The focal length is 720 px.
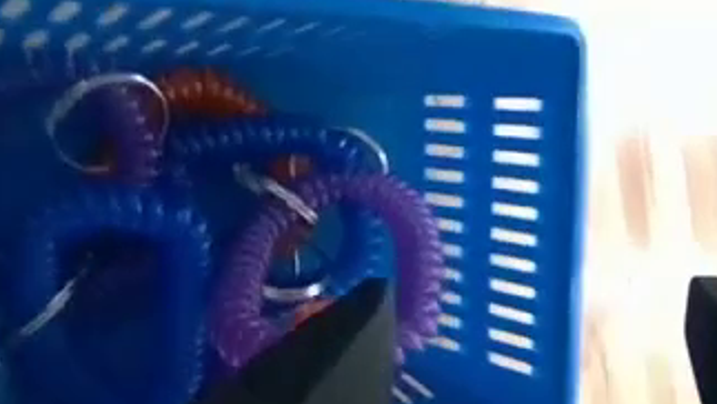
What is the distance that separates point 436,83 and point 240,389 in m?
0.139

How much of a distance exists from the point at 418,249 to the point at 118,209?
6.6 cm

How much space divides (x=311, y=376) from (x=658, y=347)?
27.1 cm

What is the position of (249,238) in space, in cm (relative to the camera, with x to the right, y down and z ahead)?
(-2.2, 0.7, 15.6)

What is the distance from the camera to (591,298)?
27.2 cm

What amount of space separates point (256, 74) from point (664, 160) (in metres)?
0.186

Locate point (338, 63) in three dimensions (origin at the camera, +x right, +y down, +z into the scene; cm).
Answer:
(-0.4, -3.4, 18.1)

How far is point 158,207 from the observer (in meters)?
0.141

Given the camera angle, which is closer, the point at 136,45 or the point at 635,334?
the point at 136,45

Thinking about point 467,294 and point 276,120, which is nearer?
point 276,120

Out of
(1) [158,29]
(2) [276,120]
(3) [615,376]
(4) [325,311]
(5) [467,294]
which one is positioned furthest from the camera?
(3) [615,376]

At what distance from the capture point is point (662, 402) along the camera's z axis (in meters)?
0.312

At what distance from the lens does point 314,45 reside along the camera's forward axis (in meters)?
0.157

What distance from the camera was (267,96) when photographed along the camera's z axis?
7.25 inches

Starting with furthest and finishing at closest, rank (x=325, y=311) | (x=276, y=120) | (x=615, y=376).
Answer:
(x=615, y=376) → (x=276, y=120) → (x=325, y=311)

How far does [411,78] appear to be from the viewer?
0.647 ft

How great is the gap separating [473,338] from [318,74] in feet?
0.273

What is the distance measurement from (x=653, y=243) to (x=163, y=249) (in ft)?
0.712

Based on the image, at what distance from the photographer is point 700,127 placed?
29.7cm

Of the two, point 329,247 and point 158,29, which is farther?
point 329,247

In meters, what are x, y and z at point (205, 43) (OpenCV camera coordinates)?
(-0.029, -0.031, 0.146)

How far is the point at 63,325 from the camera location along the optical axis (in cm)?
14.8

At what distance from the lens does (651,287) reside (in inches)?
11.58
